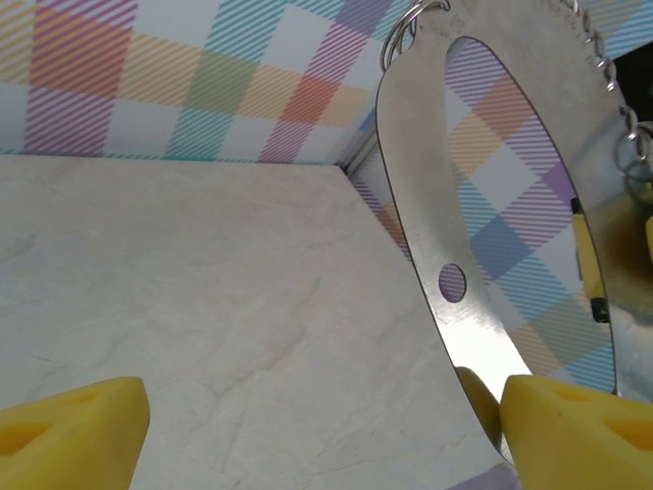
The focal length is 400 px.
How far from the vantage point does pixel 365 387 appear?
0.511 m

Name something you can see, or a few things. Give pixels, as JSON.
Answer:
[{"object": "keyring", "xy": [465, 328]}]

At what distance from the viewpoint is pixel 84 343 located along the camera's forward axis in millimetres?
366

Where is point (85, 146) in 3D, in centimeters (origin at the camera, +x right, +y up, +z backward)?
(-30.6, 13.0, -51.6)

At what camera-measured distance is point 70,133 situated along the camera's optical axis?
19.38 inches

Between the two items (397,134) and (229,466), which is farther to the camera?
(229,466)

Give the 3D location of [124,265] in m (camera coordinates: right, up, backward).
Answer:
(-0.215, -0.022, -0.439)

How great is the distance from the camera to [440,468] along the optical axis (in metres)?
0.490

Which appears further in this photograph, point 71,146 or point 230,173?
point 230,173

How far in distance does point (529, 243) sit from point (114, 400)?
725 millimetres

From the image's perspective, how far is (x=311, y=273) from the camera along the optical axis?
0.595 metres

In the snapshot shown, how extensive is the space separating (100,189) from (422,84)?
1.588ft

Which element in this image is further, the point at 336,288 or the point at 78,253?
the point at 336,288

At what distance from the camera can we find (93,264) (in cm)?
42.0

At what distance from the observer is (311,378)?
0.475 m

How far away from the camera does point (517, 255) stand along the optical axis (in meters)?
0.699

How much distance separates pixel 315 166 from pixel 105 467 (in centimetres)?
75.7

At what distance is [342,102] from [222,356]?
1.664 ft
